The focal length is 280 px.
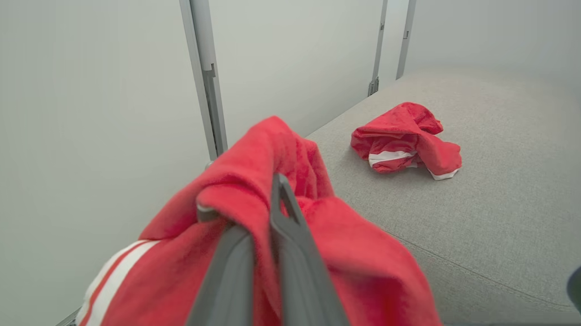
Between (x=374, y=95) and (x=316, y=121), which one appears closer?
(x=374, y=95)

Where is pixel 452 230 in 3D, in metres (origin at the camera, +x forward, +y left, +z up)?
(0.395, -0.226, -0.094)

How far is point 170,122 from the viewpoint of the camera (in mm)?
637

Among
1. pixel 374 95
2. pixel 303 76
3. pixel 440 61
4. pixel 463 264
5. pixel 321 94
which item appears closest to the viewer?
pixel 463 264

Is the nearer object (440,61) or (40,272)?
(40,272)

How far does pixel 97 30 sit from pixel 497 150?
769mm

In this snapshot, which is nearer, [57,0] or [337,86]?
[57,0]

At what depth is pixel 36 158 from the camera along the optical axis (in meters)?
0.437

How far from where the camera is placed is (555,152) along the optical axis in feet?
1.767

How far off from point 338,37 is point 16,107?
1041mm

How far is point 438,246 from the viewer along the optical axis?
0.385 metres

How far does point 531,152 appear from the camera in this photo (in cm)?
53.4

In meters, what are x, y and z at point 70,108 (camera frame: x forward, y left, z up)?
(0.460, 0.391, 0.098)

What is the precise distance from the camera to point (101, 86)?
492 mm

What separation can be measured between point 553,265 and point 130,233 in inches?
30.06

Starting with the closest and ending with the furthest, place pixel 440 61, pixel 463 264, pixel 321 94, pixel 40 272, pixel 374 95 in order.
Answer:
pixel 463 264, pixel 40 272, pixel 374 95, pixel 321 94, pixel 440 61

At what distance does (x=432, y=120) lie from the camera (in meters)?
0.492

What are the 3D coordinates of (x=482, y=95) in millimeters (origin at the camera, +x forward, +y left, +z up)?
(792, -536, 188)

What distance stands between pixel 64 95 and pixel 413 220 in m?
0.610

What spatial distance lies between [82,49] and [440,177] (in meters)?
0.647

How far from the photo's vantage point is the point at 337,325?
2.18 inches

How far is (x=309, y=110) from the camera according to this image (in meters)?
1.126

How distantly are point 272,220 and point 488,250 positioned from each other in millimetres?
400
